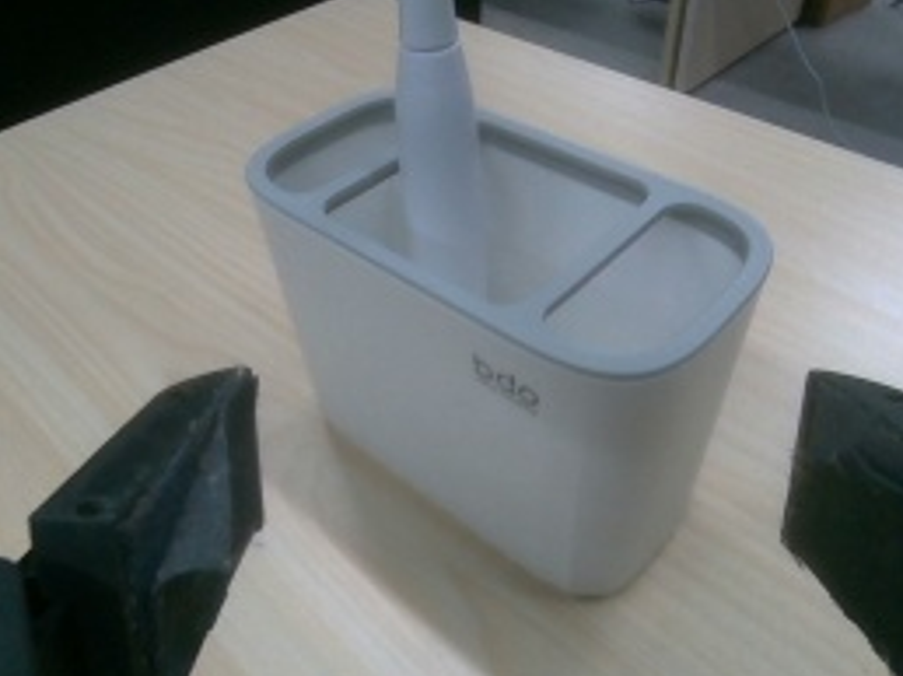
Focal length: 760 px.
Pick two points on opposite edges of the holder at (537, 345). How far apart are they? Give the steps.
Actual span ≈ 12.8 cm
Edge pixels: (375, 454), (599, 154)
Span in pixels = sqrt((599 - 375)^2 + (454 - 154)^2) = 374 px
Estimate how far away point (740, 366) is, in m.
0.315
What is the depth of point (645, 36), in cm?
200.9
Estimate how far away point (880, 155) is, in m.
1.638
